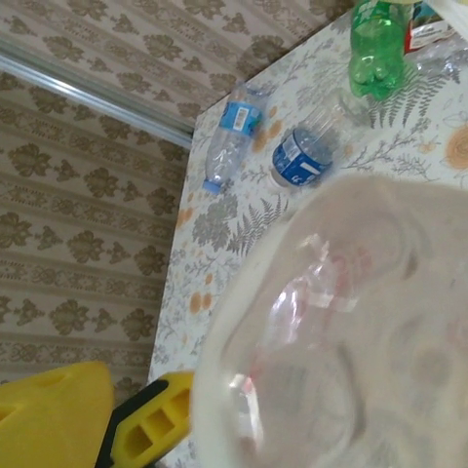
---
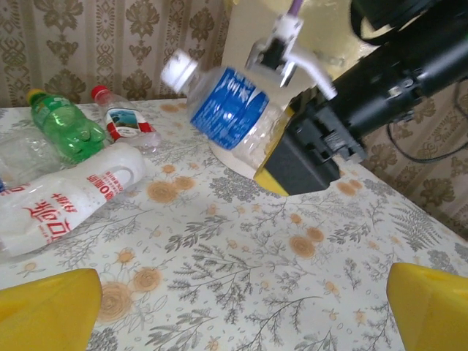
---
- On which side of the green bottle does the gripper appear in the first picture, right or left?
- left
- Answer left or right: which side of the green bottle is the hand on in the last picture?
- right
